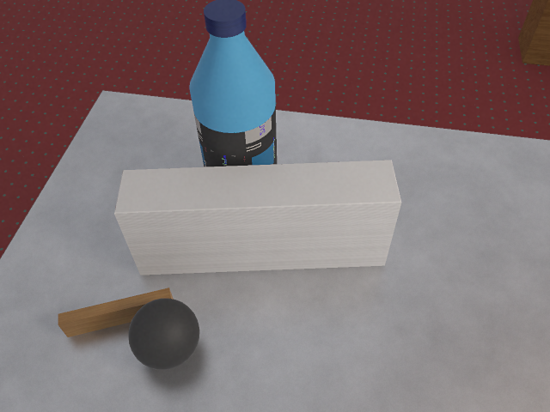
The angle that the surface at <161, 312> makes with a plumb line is 79°.
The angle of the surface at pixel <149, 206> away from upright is 89°.
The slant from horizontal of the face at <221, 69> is 63°.
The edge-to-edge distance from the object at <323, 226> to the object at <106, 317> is 2.8 centimeters.
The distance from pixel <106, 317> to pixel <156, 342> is 7.4 centimeters.
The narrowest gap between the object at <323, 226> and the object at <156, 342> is 4.5 centimeters.
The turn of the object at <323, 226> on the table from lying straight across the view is 2°.
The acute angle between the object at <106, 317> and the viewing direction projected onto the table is 77°.
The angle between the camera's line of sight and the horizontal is 51°.
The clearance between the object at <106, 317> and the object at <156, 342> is 0.5 centimeters.
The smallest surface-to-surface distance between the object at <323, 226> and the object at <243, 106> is 0.4 centimeters.
